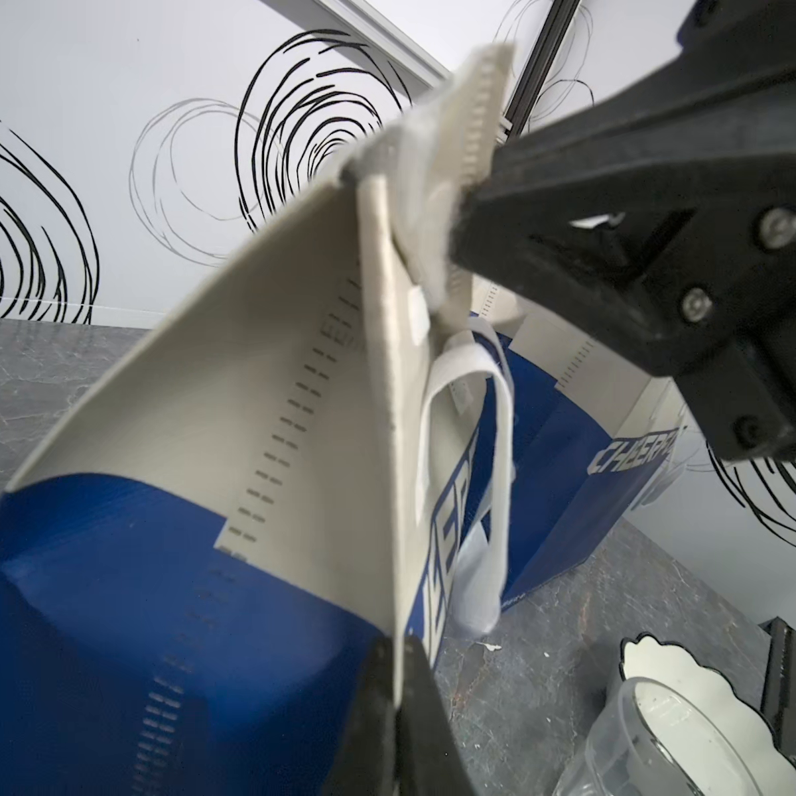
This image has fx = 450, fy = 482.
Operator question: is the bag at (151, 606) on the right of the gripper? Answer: No
